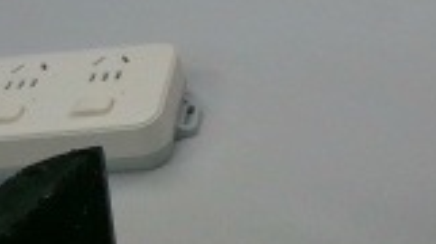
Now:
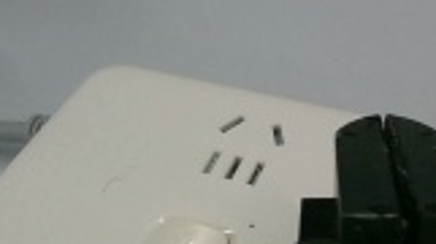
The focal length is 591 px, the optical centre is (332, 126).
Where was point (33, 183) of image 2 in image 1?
out of view
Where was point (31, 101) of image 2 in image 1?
out of view
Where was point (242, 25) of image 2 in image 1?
out of view
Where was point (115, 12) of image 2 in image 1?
out of view
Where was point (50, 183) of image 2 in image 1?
out of view
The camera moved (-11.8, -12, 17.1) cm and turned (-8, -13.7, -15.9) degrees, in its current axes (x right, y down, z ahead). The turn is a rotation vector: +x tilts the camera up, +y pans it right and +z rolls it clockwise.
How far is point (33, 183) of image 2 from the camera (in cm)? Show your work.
Same point in image 1: out of view, so can't triangulate
Depth by eye ≈ 15.1 cm
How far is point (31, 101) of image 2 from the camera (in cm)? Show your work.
Same point in image 1: out of view, so can't triangulate
Depth by eye ≈ 21.2 cm
